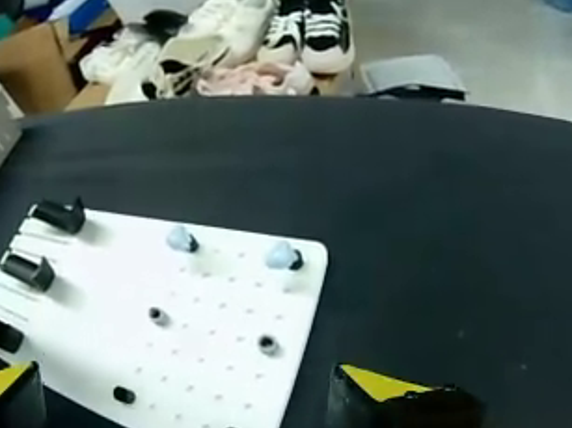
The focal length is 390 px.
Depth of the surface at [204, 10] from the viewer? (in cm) It's about 86.9 centimeters away.
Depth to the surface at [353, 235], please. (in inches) 11.2 inches.
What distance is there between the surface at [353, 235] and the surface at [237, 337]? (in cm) About 10.9 centimeters, straight-line.
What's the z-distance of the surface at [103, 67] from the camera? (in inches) 36.1 inches, roughly.
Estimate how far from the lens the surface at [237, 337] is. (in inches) 9.5 inches.
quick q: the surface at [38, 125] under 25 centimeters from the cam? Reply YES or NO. NO.
